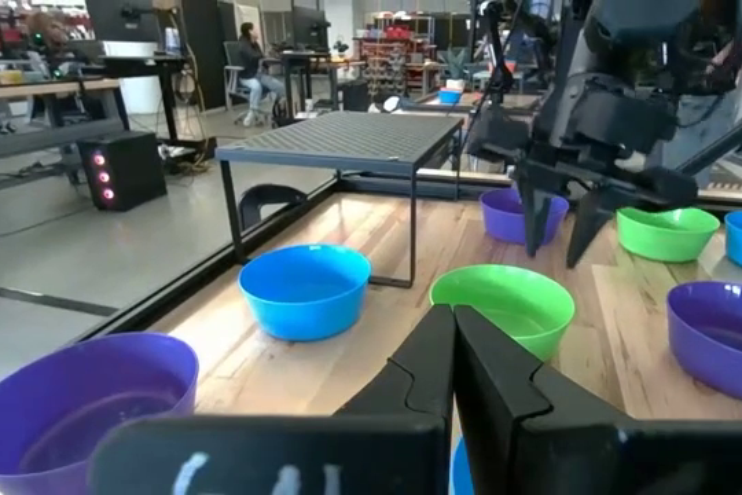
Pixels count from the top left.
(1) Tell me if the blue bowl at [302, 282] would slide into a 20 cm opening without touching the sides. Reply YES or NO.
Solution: YES.
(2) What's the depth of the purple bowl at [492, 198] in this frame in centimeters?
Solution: Approximately 64.6 cm.
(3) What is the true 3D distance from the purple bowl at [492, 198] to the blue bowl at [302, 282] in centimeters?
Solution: Straight line: 31.3 cm.
